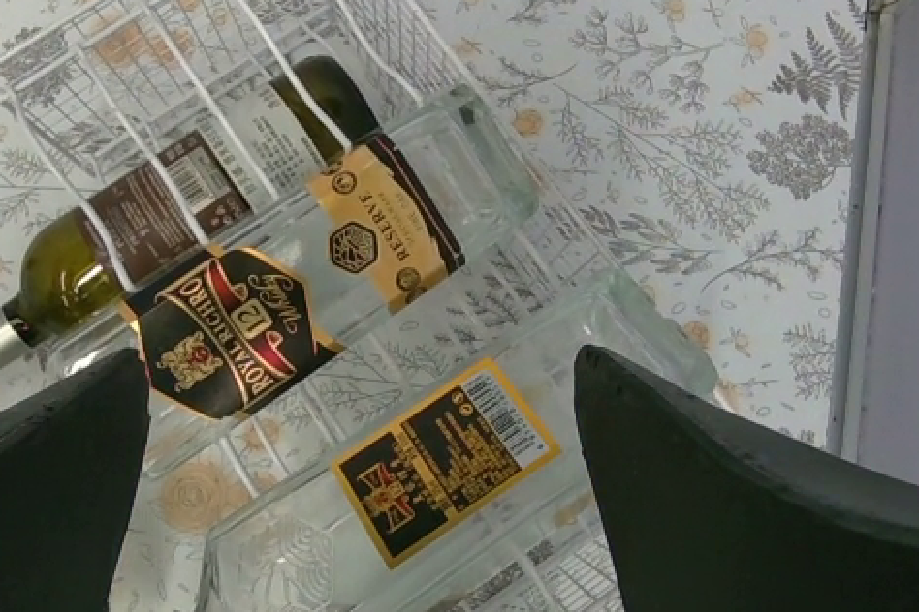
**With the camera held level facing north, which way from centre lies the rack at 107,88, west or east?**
west

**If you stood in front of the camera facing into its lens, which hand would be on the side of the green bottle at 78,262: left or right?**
right

